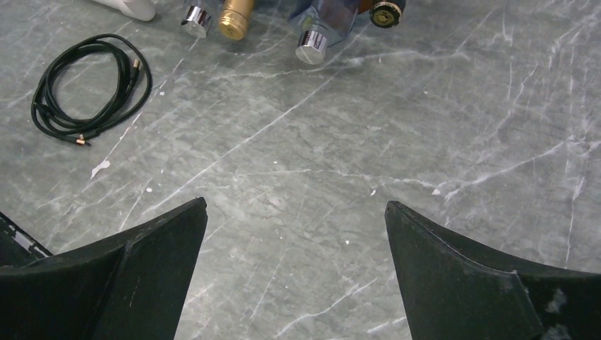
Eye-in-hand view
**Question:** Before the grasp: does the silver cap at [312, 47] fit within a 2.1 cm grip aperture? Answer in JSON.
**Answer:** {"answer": false}

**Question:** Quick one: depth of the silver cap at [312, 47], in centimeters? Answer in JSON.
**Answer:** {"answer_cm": 34.3}

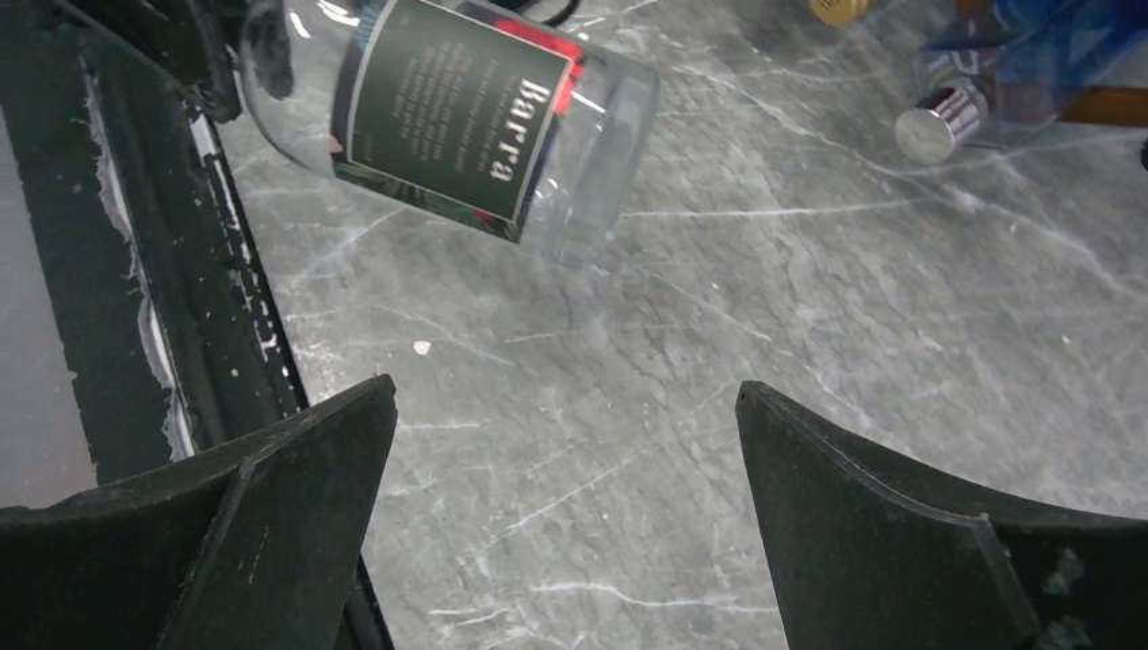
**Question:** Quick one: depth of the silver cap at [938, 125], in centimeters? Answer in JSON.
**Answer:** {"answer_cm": 30.3}

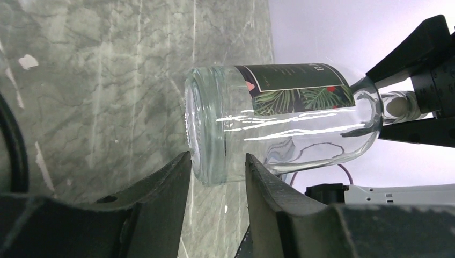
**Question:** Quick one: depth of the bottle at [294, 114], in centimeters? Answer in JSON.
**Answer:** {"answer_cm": 15.4}

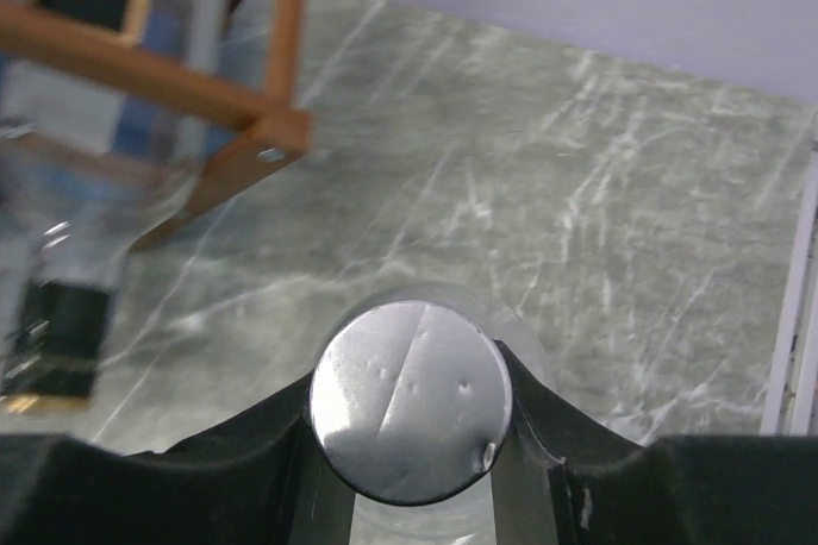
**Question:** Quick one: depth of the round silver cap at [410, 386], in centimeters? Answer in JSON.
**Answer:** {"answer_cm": 8.5}

